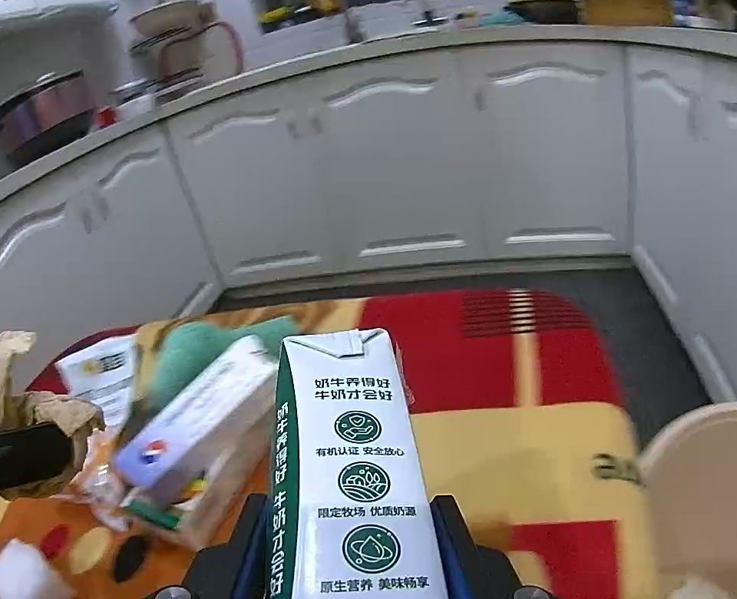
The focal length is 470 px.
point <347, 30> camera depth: 1.53 metres
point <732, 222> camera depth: 0.67 metres
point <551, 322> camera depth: 0.34 metres
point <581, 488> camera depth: 0.21 metres
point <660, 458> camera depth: 0.29 metres
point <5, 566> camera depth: 0.19 metres
